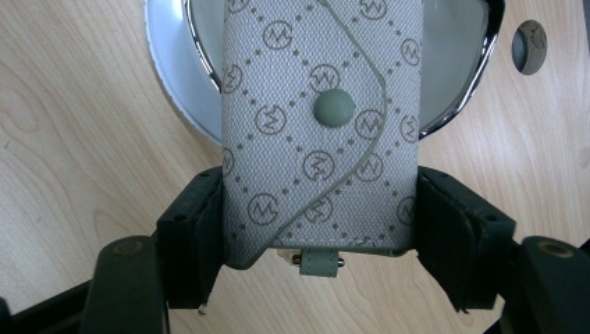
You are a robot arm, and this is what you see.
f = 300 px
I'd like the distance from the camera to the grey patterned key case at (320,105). Looks like 77 millimetres.
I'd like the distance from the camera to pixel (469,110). Looks like 265 millimetres.
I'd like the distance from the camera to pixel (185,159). Looks like 188 millimetres.
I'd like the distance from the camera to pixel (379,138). Looks like 79 millimetres.
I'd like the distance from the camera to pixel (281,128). Looks like 78 millimetres.
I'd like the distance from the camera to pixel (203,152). Looks like 191 millimetres.
